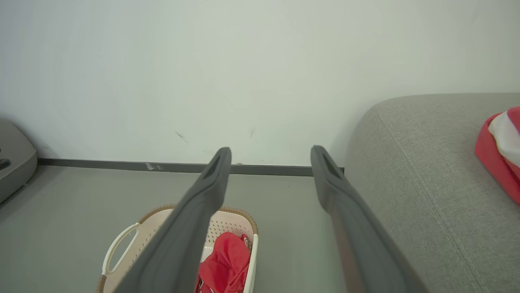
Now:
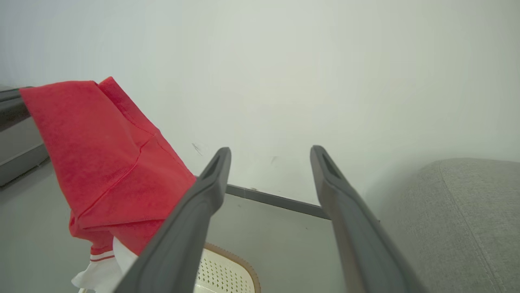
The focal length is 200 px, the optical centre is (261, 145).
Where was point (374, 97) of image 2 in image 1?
[322, 64]
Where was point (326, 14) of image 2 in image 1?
out of view
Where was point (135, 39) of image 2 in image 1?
[107, 42]
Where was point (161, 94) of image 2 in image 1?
[140, 91]
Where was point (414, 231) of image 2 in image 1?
[364, 159]
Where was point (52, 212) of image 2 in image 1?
[51, 222]
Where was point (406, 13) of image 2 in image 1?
out of view
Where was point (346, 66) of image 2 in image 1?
[296, 42]
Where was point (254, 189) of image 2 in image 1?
[239, 163]
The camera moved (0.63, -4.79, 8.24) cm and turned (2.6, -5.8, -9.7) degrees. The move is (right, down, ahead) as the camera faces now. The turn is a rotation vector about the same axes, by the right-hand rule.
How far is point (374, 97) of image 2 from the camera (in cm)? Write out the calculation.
Match in image 1: (322, 64)
Lens distortion: small
Corrected for the turn = (322, 64) rotated by (-2.6, 5.8, 9.7) degrees = (356, 85)
Disparity in x = 356 - 374 = -18 px
Pixels from centre = 356 - 261 = 95 px
Depth = (focal length * move right - pixels from centre * move ahead) / disparity = (200 * 0.63 - 95 * 8.24) / (-18) = (126 - 782.8) / (-18) = -656.8 / (-18) = 36.5 cm
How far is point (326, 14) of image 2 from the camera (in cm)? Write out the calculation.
Match in image 1: out of view, so can't triangulate
Estimated depth ~ 32.8 cm
